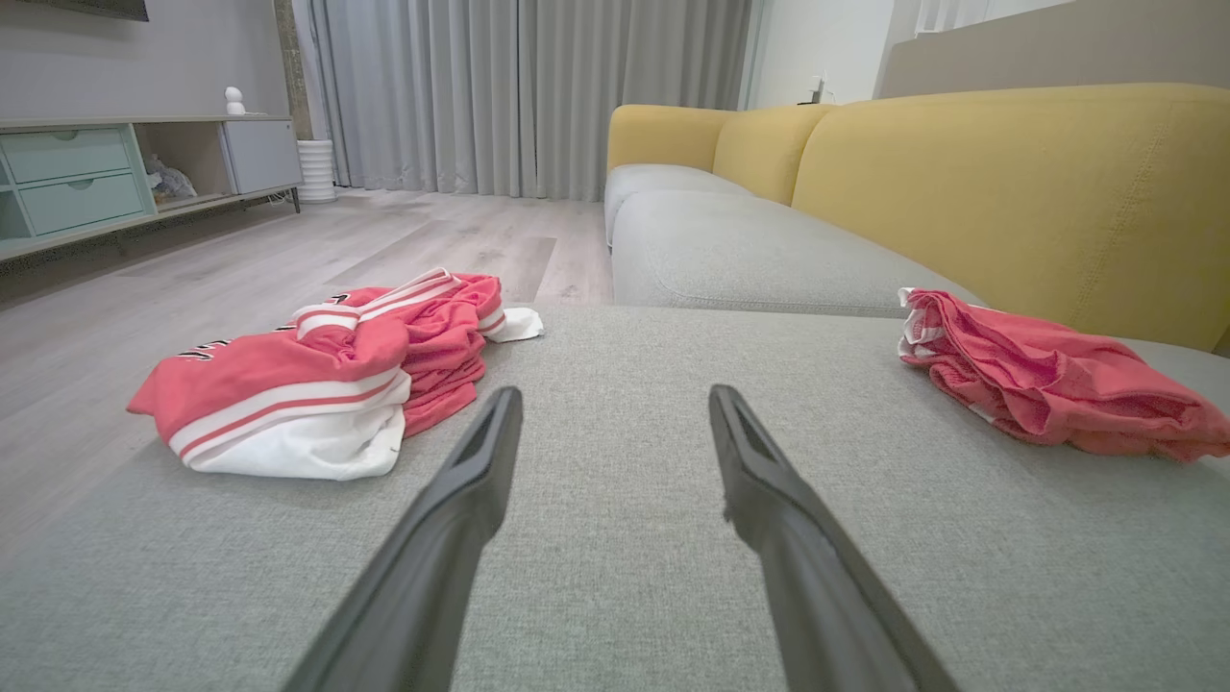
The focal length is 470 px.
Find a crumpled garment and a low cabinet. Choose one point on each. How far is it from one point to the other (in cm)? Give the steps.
Crumpled garment: pixel (327, 385), depth: about 24.1 cm
Low cabinet: pixel (96, 182), depth: about 150.4 cm
Gap in the image plane: about 176.0 cm
Depth gap = 150.4 - 24.1 = 126.3 cm
Distance = sqrt(gap in the image plane^2 + depth gap^2) = sqrt(176.0^2 + 126.3^2) = 216.6 cm
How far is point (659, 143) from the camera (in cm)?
277.2
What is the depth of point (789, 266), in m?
0.752
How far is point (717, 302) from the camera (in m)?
0.677
